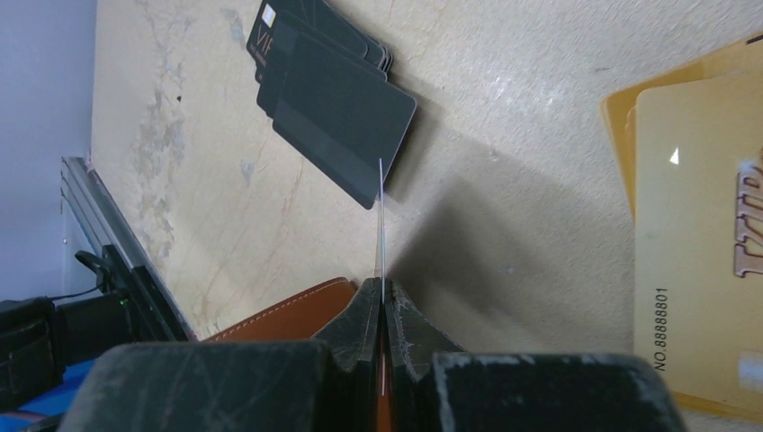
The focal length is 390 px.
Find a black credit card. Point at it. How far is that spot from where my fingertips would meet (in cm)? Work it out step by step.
Where the fingertips would meet: at (383, 290), depth: about 14.8 cm
Black credit card: at (343, 114), depth: about 18.2 cm
Forward = object depth - fingertip depth = 18.2 - 14.8 = 3.4 cm
Right of the fingertips: about -1.9 cm
Down from the fingertips: about -7.6 cm
Straight-line distance = sqrt(forward^2 + right^2 + down^2) = sqrt(3.4^2 + (-1.9)^2 + (-7.6)^2) = 8.5 cm
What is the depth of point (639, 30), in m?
0.117
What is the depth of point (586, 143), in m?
0.130
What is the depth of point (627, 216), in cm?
12.5
